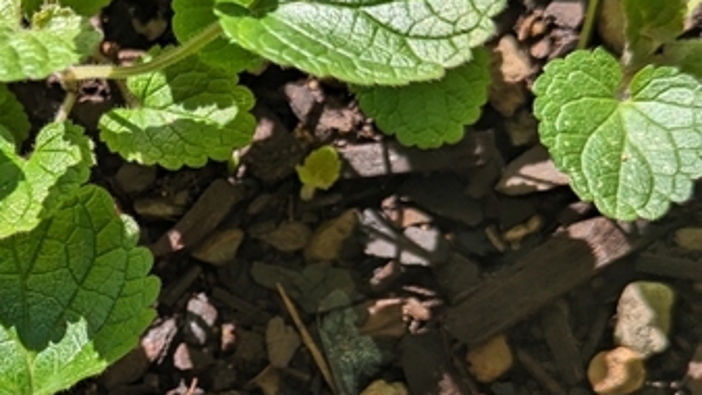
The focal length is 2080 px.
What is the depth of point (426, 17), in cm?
25.3
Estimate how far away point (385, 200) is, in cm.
30.8
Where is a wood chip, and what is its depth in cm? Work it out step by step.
Position in the image: (538, 279)
Endpoints: (449, 331), (624, 229)
Size in pixels = sqrt((624 - 449)^2 + (331 - 229)^2) = 203 px
Real size: about 2.9 cm
Distance = focal length * real size / size in pixels = 2080 * 2.9 / 203 = 29.7 cm
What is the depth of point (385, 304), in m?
0.302
